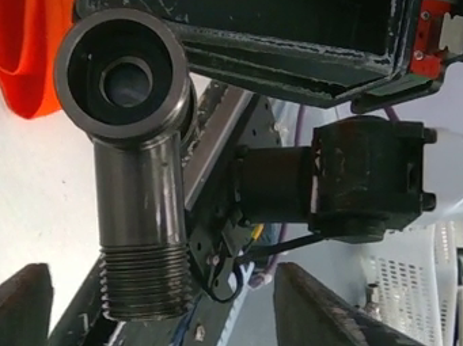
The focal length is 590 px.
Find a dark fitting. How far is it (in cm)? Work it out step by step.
Position in the image: (122, 80)
Edge pixels: (107, 11), (174, 316)
Size in the image = √((174 − 107)² + (316 − 11)²) = 312 px
Actual size ≈ 6.2 cm
Depth = focal length × actual size ÷ size in the image = 590 × 6.2 ÷ 312 = 11.7 cm
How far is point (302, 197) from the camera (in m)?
0.451
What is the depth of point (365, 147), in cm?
40.9
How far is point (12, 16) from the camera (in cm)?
27.8
